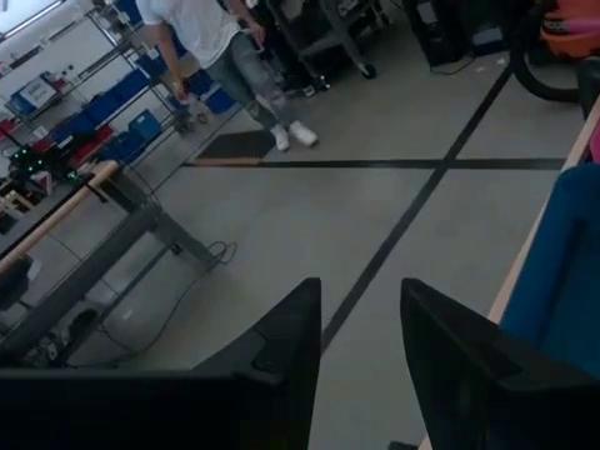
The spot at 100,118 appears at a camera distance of 4.55 m.
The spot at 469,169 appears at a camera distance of 1.80 m.
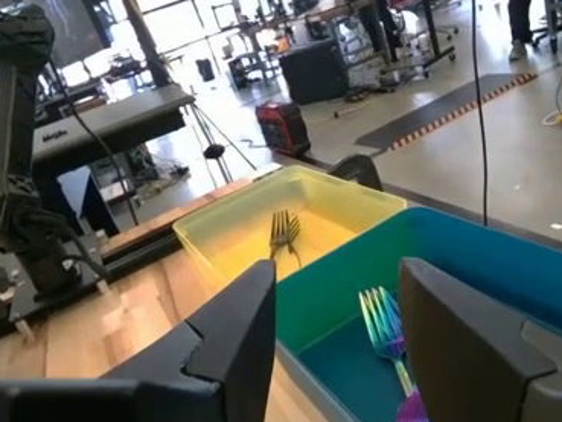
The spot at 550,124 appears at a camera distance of 2.62 m.
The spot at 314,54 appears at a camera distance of 4.48 m.
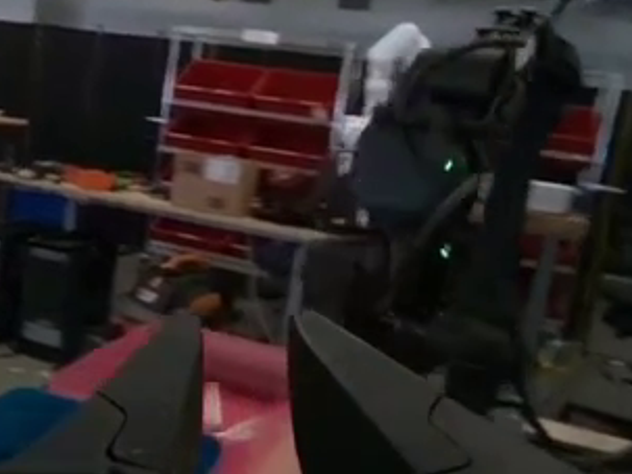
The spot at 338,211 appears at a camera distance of 2.91 m.
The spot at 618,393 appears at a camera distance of 3.48 m.
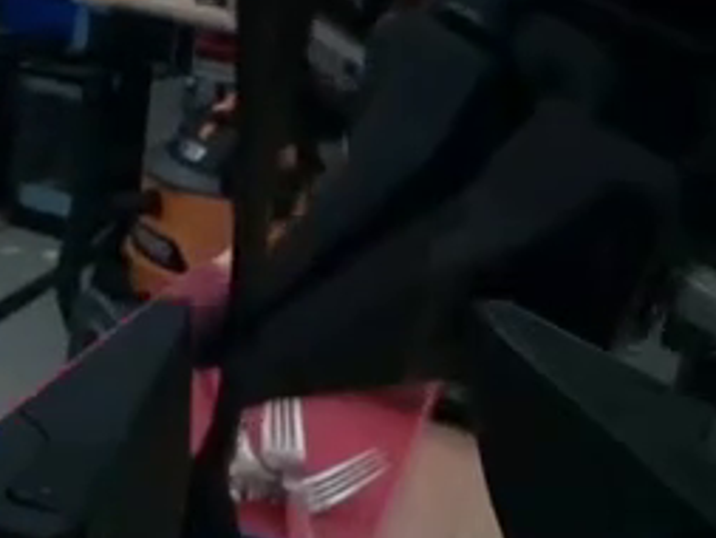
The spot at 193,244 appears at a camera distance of 2.28 m.
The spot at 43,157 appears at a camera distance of 2.75 m.
